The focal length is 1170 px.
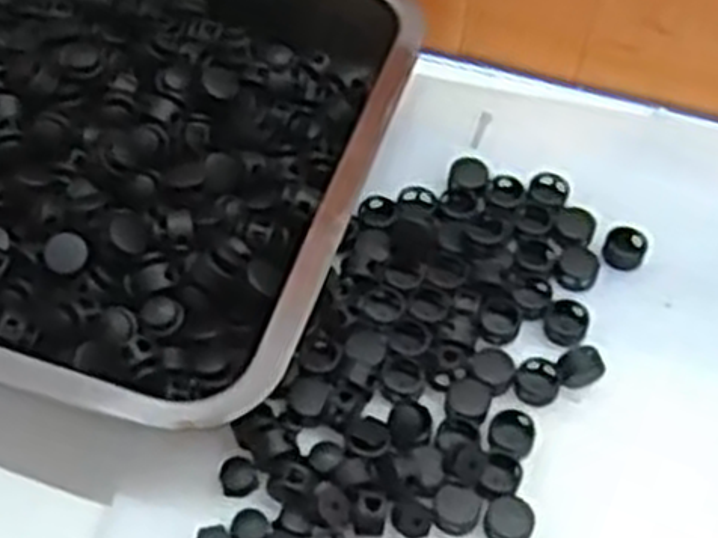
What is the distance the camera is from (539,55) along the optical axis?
568 millimetres

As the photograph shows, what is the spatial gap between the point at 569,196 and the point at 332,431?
0.498ft

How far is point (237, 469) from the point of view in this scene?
42.6 cm

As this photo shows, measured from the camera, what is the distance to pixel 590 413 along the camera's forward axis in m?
0.45

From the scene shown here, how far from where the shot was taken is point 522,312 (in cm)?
47.2

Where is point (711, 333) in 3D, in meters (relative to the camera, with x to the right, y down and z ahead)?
(0.138, 0.025, 0.479)

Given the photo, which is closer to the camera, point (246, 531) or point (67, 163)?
point (246, 531)

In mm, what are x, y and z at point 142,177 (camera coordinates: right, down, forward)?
(-85, -36, 455)

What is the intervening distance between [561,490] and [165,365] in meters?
0.15

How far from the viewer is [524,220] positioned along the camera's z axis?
1.629 feet

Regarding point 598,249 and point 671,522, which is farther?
point 598,249

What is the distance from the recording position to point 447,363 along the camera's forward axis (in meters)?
0.46

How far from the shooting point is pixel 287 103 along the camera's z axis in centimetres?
50.6

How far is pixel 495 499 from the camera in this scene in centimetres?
42.3

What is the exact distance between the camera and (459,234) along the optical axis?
1.596 ft

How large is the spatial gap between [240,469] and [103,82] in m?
0.17

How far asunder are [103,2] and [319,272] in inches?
7.19

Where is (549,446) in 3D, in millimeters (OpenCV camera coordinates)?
(70, 66, 443)

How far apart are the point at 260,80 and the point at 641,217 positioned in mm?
172

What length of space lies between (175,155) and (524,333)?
0.16 meters
